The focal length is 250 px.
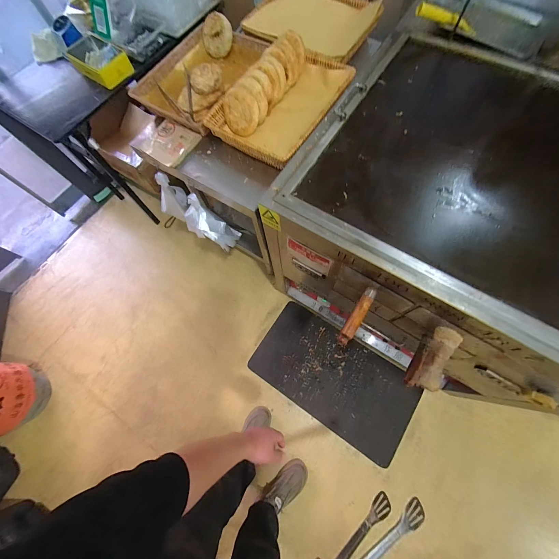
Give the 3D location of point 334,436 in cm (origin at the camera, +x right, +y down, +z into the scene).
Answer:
(24.3, 69.9, 112.4)

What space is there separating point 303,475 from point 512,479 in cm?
79.9

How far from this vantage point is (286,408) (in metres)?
1.182

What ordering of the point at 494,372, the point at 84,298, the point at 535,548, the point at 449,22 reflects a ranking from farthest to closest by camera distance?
1. the point at 84,298
2. the point at 535,548
3. the point at 449,22
4. the point at 494,372

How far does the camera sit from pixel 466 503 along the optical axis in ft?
3.266

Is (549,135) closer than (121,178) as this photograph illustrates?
Yes

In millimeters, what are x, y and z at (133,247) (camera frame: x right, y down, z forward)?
(-922, -204, 1606)

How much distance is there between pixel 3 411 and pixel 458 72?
77.82 inches

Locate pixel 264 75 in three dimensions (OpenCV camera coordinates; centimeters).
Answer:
(-4.0, -56.2, 69.7)

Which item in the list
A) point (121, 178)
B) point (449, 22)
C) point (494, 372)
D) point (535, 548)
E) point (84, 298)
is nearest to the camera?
point (494, 372)

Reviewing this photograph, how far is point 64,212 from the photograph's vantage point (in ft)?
5.486

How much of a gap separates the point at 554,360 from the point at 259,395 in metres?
1.044

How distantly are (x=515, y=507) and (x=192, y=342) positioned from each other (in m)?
1.492

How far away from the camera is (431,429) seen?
43.27 inches

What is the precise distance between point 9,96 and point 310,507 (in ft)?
7.381

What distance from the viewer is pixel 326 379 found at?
1213 mm

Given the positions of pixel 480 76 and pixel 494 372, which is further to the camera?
pixel 480 76

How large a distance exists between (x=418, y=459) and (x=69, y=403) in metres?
1.637

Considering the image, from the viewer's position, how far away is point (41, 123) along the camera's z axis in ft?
3.470

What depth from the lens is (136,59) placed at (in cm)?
100.8

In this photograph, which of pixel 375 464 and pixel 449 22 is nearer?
pixel 449 22

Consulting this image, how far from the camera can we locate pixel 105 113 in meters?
1.452

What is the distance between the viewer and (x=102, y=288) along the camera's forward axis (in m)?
1.521
